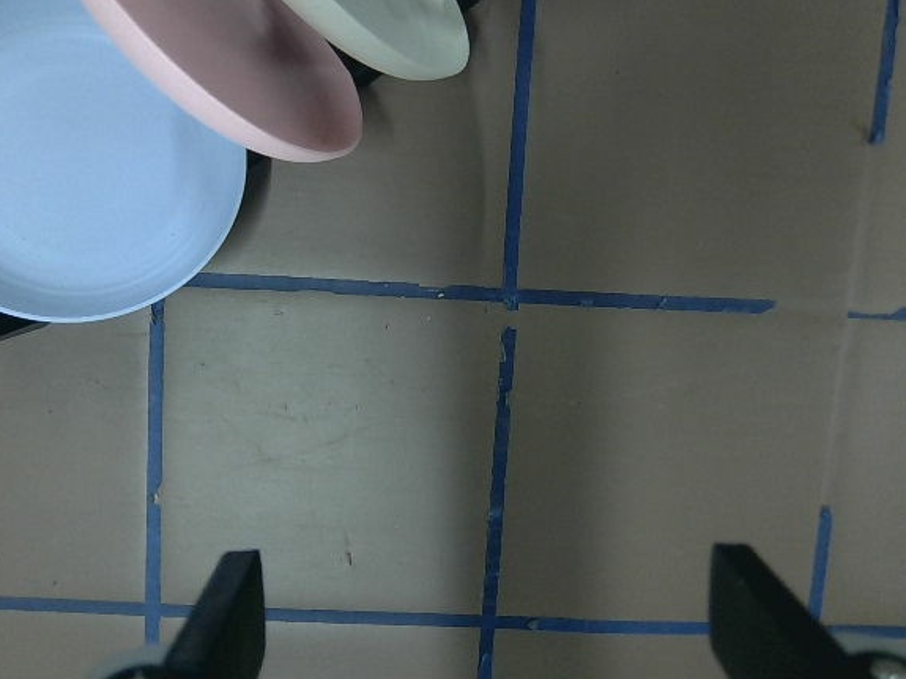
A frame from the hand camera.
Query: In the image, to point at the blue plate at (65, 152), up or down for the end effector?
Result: Shift up.
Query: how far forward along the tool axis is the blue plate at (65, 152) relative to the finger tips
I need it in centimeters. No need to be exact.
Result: That'd be 32cm.
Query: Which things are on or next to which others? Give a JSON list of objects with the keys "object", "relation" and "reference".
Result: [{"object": "pink dish", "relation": "next to", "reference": "light blue plate"}, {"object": "pale green-white dish", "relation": "next to", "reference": "pink dish"}, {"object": "blue tape", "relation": "on", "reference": "brownish-grey surface"}]
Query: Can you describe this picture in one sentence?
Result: A wrist camera looks down past two dark gripper fingers at a brownish-grey surface marked with a grid of worn blue tape, with light blue, pink and pale green-white dishes at the upper left.
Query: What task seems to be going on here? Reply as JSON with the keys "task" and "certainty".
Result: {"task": "possibly handling or arranging dishes, though nothing is held between the gripper fingers in view", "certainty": "low"}
